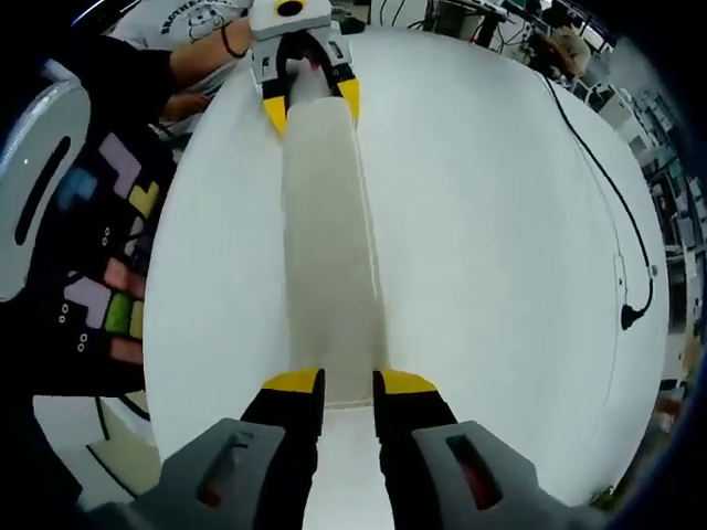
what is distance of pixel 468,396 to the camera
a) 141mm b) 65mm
a) 141mm
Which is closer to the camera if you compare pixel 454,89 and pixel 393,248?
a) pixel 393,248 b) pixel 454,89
a) pixel 393,248
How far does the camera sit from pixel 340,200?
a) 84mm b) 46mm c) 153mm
c) 153mm
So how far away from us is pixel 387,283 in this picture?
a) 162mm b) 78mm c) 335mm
a) 162mm
